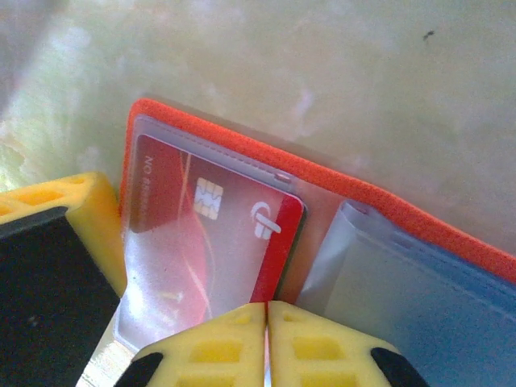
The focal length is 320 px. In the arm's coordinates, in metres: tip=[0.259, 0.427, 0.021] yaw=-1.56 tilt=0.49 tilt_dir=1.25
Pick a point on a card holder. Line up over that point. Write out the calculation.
Card holder: at (387, 201)
Spot straight below the gripper: (269, 312)
Gap right in the picture ≈ 0.029 m
Gap up in the picture ≈ 0.038 m
Picture right, in the arm's axes = (cos(yaw), sin(yaw)) = (cos(-1.56), sin(-1.56)) = (0.011, -1.000)
Picture up, in the arm's axes = (-sin(yaw), cos(yaw)) = (1.000, 0.011)
Move = gap right * picture right + gap up * picture up = 0.029 * (0.011, -1.000) + 0.038 * (1.000, 0.011) = (0.038, -0.029) m
Target = tip + move = (0.259, 0.427) + (0.038, -0.029) = (0.297, 0.398) m
Length of the move = sqrt(0.038^2 + (-0.029)^2) = 0.048 m
Lined up to begin with (within 0.02 m)? 0.048 >= 0.02, so no
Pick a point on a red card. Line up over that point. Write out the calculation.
Red card: at (210, 234)
Spot straight below the gripper: (269, 312)
Gap right in the picture ≈ -0.020 m
Gap up in the picture ≈ 0.023 m
Picture right, in the arm's axes = (cos(yaw), sin(yaw)) = (cos(-1.56), sin(-1.56)) = (0.011, -1.000)
Picture up, in the arm's axes = (-sin(yaw), cos(yaw)) = (1.000, 0.011)
Move = gap right * picture right + gap up * picture up = -0.020 * (0.011, -1.000) + 0.023 * (1.000, 0.011) = (0.023, 0.020) m
Target = tip + move = (0.259, 0.427) + (0.023, 0.020) = (0.282, 0.447) m
Length of the move = sqrt(0.023^2 + 0.020^2) = 0.030 m
Lined up to begin with (within 0.02 m)? 0.030 >= 0.02, so no
